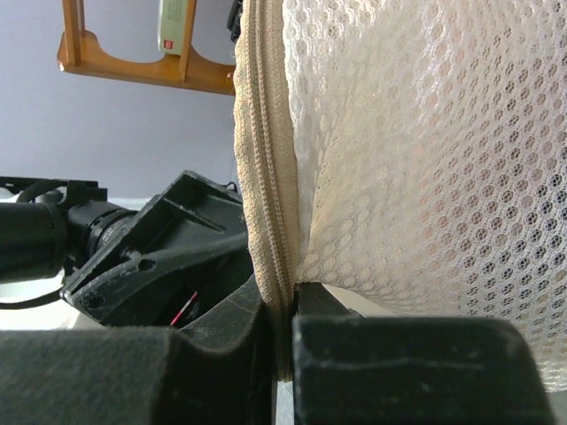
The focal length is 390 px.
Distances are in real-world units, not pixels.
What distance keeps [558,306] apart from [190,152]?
31.19 inches

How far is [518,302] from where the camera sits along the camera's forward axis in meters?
0.141

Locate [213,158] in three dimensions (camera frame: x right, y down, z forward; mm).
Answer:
(-155, -121, 875)

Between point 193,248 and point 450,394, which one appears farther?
point 193,248

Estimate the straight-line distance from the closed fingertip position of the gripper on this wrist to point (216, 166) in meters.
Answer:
0.762

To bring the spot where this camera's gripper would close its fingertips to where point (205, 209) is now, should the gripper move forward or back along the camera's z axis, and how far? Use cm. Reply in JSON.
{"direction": "forward", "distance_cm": 8.9}

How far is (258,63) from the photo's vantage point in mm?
86

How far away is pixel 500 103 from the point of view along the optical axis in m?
0.144

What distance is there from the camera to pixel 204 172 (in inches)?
34.87

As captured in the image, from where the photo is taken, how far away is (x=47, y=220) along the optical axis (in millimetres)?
275

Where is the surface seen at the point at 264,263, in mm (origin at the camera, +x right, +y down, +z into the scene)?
(-4, 12, 94)

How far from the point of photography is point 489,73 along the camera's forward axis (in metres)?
0.146

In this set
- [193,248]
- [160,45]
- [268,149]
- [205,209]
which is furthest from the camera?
[160,45]

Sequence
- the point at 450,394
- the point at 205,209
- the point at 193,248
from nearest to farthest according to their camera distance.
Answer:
1. the point at 450,394
2. the point at 193,248
3. the point at 205,209

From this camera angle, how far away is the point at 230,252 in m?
0.216

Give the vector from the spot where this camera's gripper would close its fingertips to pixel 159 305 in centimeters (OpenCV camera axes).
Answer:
(-7.9, 3.9, 9.1)

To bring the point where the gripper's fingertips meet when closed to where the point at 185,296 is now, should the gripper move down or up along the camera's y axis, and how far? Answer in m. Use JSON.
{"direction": "down", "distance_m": 0.035}

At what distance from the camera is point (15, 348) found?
0.034m

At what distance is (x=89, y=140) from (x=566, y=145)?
818 mm

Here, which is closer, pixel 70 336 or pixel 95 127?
pixel 70 336

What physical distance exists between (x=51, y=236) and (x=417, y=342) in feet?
0.969

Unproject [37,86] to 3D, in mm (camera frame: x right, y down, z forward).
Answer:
(-440, -227, 709)

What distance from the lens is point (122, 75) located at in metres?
0.535

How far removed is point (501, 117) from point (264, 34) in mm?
105

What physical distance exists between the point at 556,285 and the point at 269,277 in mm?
116

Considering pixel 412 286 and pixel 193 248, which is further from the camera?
pixel 193 248

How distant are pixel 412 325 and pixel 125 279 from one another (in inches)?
8.31
